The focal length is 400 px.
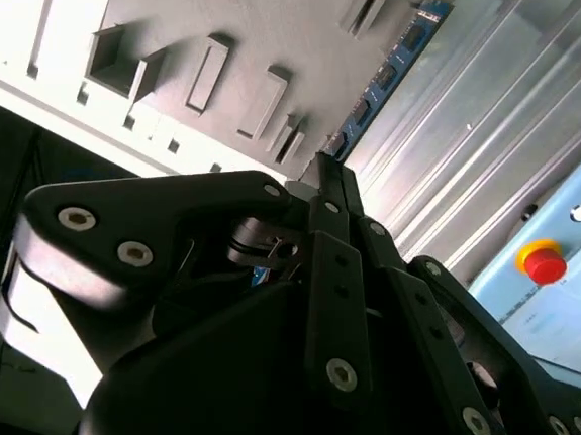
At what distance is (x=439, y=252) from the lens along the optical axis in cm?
38.2

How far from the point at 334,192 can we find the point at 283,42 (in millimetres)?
190

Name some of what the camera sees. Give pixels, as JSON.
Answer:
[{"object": "memory stick", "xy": [384, 83]}]

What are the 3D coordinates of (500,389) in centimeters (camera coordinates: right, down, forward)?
(5.2, 4.3, 9.8)

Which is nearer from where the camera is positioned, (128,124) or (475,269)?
(128,124)

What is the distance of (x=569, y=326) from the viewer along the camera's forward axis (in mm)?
381

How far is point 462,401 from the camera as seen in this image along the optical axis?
7.2 centimetres

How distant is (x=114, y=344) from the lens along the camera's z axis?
0.231 ft

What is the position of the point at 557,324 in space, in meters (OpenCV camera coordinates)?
(0.259, 0.104, 0.379)

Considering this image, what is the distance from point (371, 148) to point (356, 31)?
97 millimetres

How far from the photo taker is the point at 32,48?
1.004 feet

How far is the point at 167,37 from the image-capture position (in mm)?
289

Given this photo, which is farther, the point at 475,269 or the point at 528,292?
the point at 475,269

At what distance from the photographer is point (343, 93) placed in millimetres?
303

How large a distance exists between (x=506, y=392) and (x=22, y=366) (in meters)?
2.056

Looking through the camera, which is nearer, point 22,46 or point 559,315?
point 22,46

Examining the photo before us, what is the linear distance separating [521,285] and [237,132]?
0.910 ft

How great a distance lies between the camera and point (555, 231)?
31.4 cm
